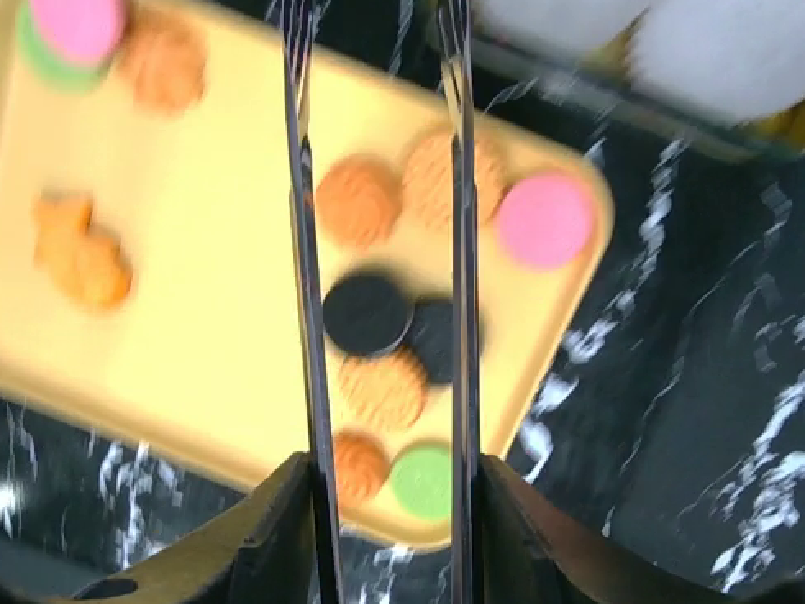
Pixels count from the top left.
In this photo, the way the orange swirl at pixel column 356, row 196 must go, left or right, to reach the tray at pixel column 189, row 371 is left.
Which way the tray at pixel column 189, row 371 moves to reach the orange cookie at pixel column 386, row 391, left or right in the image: right.
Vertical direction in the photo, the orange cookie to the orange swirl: up.
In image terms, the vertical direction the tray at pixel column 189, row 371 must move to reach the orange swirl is up.
